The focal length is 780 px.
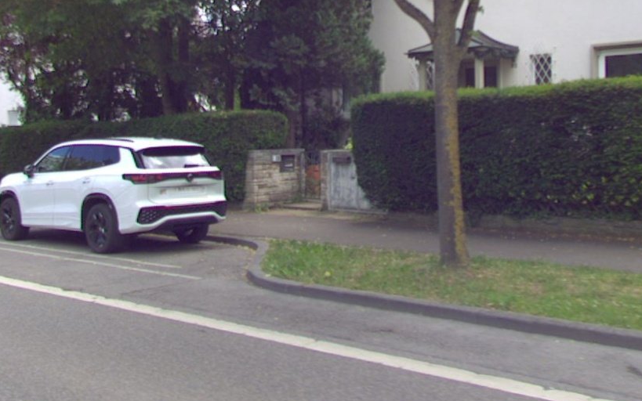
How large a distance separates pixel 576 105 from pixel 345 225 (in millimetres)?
4518

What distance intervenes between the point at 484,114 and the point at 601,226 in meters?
2.29

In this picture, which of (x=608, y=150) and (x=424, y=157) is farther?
(x=424, y=157)

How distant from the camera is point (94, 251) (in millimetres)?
11274

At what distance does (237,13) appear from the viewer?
16060 millimetres

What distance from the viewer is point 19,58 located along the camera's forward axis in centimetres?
2397

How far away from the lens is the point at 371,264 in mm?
9479

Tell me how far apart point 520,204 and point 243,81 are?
28.9 ft

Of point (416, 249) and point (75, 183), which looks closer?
point (416, 249)

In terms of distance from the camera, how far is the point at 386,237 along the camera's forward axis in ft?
39.0

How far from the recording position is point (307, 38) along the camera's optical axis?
56.4 feet

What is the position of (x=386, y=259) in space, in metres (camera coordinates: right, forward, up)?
(0.82, 9.90, -0.71)

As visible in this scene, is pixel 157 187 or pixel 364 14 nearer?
pixel 157 187

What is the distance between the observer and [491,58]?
19.1 meters

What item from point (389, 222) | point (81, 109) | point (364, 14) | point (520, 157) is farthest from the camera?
point (81, 109)

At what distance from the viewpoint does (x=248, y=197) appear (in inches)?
615

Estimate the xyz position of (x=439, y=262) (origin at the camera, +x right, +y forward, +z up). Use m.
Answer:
(1.39, 9.30, -0.71)

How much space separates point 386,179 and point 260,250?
2.79m

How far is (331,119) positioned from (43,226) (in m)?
12.4

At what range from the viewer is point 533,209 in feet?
37.8

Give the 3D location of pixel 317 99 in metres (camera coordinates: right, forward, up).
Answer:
(-0.11, 19.84, 2.50)

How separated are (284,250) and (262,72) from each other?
32.9ft

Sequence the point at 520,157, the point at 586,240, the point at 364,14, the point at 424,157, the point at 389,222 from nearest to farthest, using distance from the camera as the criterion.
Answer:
1. the point at 586,240
2. the point at 520,157
3. the point at 424,157
4. the point at 389,222
5. the point at 364,14
